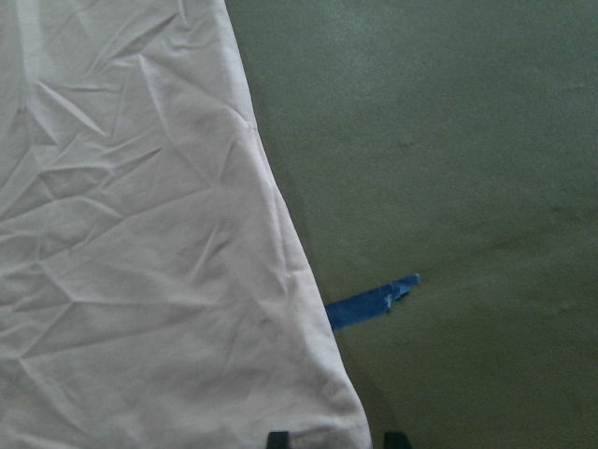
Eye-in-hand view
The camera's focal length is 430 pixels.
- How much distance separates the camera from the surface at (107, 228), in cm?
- That's 19.3 cm.
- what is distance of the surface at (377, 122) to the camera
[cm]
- Depth: 18.8 cm.
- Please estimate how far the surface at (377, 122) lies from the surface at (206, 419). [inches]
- About 5.5 in apart.
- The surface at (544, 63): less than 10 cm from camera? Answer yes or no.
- no
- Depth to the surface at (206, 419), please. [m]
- I'd say 0.162 m.
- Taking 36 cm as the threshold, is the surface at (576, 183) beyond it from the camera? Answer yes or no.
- no
